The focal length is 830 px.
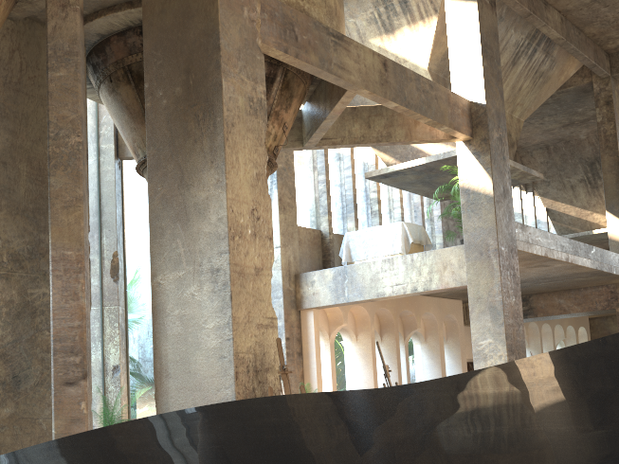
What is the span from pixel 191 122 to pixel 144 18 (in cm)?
141

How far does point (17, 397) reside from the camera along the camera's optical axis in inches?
390

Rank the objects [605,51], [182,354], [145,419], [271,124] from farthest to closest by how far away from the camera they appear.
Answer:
1. [605,51]
2. [271,124]
3. [182,354]
4. [145,419]

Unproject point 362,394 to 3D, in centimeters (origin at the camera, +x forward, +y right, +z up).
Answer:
(113, 7, -22)

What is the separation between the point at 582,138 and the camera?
2488 centimetres

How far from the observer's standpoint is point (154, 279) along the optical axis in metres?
8.20

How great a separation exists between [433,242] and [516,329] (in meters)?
8.11

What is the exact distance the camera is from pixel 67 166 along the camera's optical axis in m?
8.22

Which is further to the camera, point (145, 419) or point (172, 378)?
point (172, 378)

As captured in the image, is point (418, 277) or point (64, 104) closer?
point (64, 104)

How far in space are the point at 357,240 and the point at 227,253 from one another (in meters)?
9.03

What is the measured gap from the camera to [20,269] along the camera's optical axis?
9886mm

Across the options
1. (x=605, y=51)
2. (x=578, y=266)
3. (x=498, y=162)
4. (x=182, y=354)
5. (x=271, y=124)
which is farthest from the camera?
(x=605, y=51)

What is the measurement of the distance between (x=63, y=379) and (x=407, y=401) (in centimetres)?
730

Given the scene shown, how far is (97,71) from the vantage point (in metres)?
11.5

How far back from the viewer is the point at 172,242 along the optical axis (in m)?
8.09

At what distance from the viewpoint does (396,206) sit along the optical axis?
65.6 ft

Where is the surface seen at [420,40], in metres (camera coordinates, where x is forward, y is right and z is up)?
(16.33, 2.14, 3.67)

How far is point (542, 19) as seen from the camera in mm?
17080

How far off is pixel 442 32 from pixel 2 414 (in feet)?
35.3

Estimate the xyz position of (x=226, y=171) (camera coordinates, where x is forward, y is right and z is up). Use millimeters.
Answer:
(7752, -768, 548)

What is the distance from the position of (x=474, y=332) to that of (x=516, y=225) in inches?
92.3

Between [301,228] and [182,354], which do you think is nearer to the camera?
[182,354]
